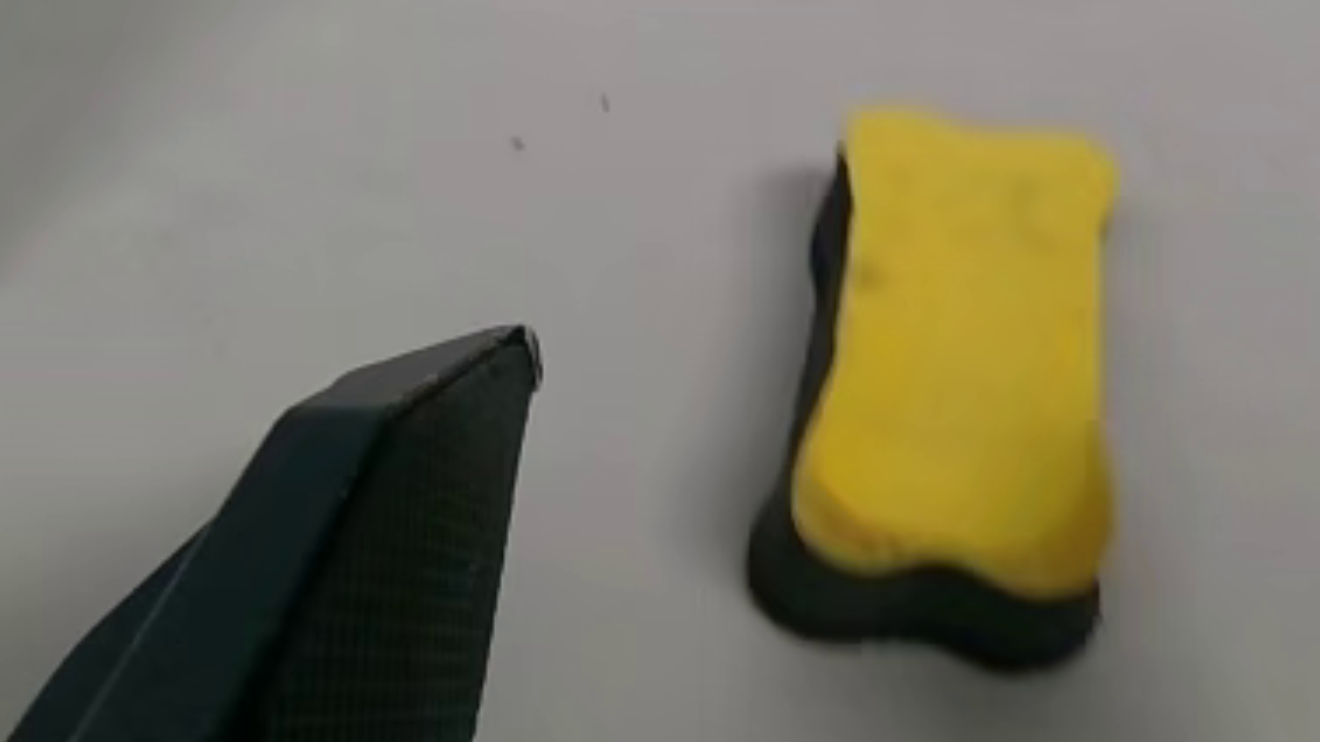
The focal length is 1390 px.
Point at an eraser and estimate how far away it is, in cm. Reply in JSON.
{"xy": [947, 397], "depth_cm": 14.4}
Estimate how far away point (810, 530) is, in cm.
13.4
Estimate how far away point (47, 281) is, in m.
0.158
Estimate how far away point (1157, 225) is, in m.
0.186
